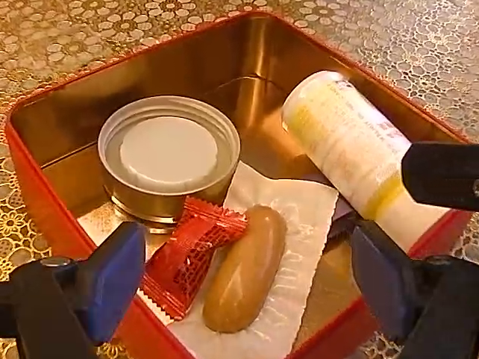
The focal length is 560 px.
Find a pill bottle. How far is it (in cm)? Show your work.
Location: (339, 129)
Endpoints: (333, 185), (396, 128)
Span in pixels = sqrt((396 - 333)**2 + (185 - 128)**2) = 85 px
Actual span ~ 4.4 cm
Distance from the camera = focal length * actual span / span in pixels = 560 * 4.4 / 85 = 29.0 cm
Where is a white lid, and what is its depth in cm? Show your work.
Location: (166, 153)
Endpoints: (119, 153), (217, 153)
Span in pixels = 217 - 119 = 98 px
Actual span ~ 5.3 cm
Distance from the camera = focal length * actual span / span in pixels = 560 * 5.3 / 98 = 30.3 cm
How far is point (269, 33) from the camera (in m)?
0.360
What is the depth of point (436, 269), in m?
0.099
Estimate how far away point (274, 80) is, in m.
0.375
